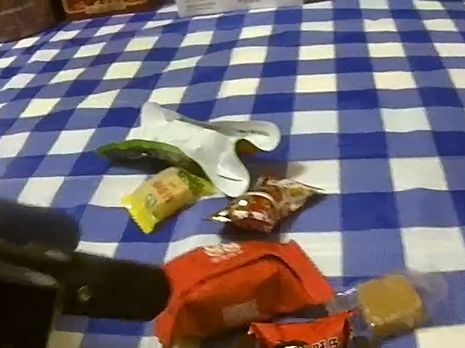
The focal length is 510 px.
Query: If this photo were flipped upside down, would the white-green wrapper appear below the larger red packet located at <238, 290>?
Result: yes
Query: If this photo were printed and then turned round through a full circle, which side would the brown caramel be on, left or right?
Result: right
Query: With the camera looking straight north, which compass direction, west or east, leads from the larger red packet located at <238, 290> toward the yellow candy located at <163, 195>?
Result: west
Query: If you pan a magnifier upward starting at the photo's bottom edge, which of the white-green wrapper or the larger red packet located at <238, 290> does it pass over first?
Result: the larger red packet
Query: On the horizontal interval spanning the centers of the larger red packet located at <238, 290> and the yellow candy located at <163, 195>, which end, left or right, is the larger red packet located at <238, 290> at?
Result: right
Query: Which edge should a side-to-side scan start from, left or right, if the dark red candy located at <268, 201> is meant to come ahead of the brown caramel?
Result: left
